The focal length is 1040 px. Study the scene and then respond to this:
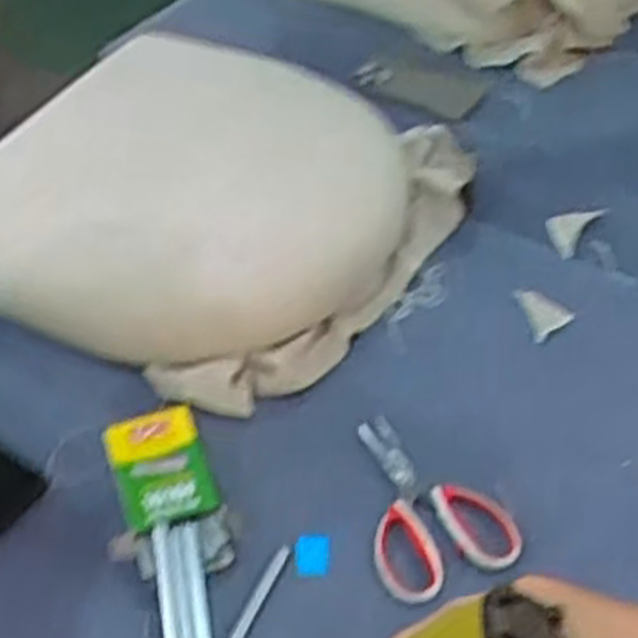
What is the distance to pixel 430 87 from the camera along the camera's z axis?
49.18 inches

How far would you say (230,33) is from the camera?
4.758 ft

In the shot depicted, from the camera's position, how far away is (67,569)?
0.854 meters

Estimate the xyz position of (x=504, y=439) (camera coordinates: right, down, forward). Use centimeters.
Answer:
(16.9, 11.0, 94.0)

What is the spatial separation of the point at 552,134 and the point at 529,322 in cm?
25.5

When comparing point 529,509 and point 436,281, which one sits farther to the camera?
point 436,281

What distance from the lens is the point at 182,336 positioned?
1.133 m

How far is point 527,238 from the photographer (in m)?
1.108

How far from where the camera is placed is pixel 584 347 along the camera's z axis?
1019mm

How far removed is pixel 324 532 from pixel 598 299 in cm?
38.8

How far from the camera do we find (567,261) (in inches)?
43.11

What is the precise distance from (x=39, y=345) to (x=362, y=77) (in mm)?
531

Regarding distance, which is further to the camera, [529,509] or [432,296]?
[432,296]

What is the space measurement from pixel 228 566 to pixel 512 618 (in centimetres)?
43.2

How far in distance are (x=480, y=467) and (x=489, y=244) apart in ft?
0.915

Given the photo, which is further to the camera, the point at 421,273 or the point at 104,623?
the point at 421,273

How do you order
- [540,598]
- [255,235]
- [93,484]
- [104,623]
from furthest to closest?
[255,235], [93,484], [104,623], [540,598]

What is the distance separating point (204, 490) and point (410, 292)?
1.059ft

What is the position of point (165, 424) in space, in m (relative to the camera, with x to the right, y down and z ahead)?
(-0.135, 0.093, 0.910)

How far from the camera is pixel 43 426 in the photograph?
99.0 centimetres

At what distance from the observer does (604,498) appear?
88.8 cm

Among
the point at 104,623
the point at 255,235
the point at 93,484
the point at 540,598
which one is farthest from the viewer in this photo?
the point at 255,235

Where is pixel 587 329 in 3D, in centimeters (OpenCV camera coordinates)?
(26.7, 1.0, 103.0)
